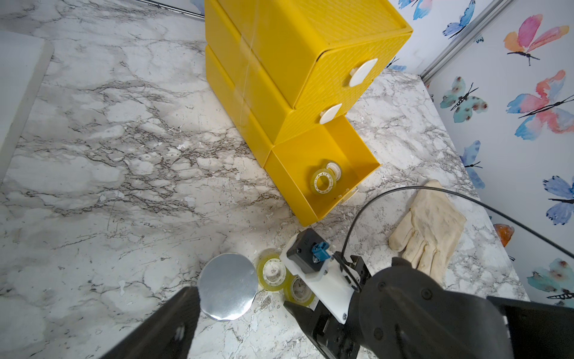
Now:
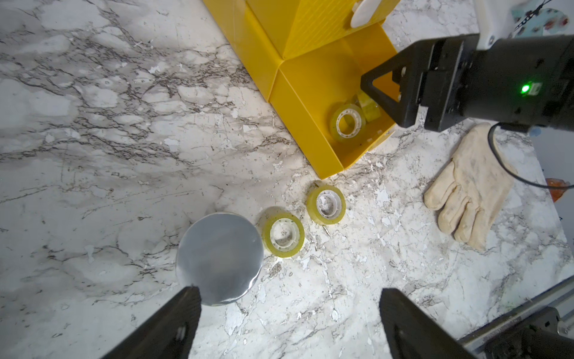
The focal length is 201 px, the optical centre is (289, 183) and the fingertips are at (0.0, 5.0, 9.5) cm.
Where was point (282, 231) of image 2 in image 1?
[272, 269]
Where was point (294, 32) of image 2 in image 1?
[281, 132]
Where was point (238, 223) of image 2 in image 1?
[241, 260]
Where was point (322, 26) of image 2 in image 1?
[300, 125]
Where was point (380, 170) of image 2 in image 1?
[351, 218]
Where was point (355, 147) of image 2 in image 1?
[330, 200]
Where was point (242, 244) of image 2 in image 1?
[243, 276]
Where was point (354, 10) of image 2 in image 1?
[321, 115]
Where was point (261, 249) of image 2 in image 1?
[256, 281]
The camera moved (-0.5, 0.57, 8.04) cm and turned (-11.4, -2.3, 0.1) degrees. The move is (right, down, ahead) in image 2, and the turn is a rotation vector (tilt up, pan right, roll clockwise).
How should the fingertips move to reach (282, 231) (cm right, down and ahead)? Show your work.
Match in image 1: (272, 269)
Lens distortion: small
Without the rotation = (272, 269) rotated by (11.4, 2.3, -0.1) degrees = (281, 225)
Disparity in y = 225 - 231 = -6 px, too small to triangulate
Depth ≈ 24.8 cm
Right of the camera ≈ -0.9 cm
Down from the camera ≈ 5.6 cm
From the fingertips = (right, down, depth) - fingertips = (-0.9, 5.6, 24.8) - (0.0, 5.0, 9.5) = (-0.9, 0.6, 15.3) cm
Would closing now pinch that exact spot? no
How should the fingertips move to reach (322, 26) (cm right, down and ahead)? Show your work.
Match in image 1: (300, 125)
Lens distortion: small
Without the rotation = (300, 125) rotated by (11.4, 2.3, -0.1) degrees = (309, 78)
Disparity in y = 78 - 26 = 52 px
Pixels from centre = 78 - 183 = -105 px
Depth = (focal length * move down - pixels from centre * move ahead) / disparity = (201 * 0.57 - (-105) * 8.04) / 52 = (114.57 - (-844.2)) / 52 = 958.77 / 52 = 18.4 cm
Right of the camera ≈ 3.0 cm
Down from the camera ≈ -13.4 cm
From the fingertips = (right, down, depth) - fingertips = (3.0, -13.4, 18.4) - (0.0, 5.0, 9.5) = (3.0, -18.4, 8.9) cm
Would closing now pinch that exact spot? no
